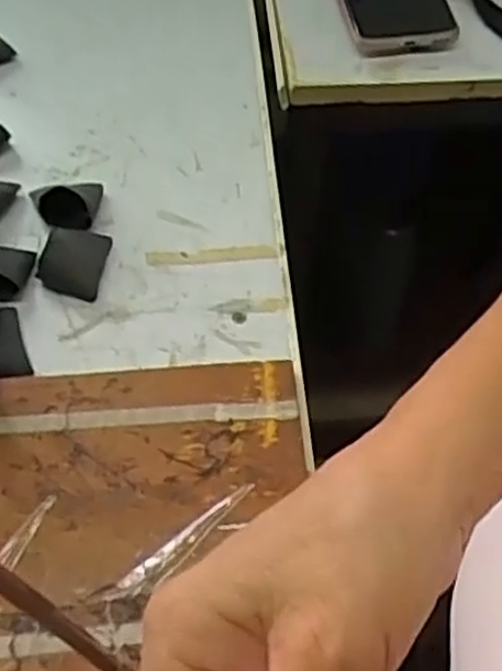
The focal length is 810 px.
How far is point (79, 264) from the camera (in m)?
0.45
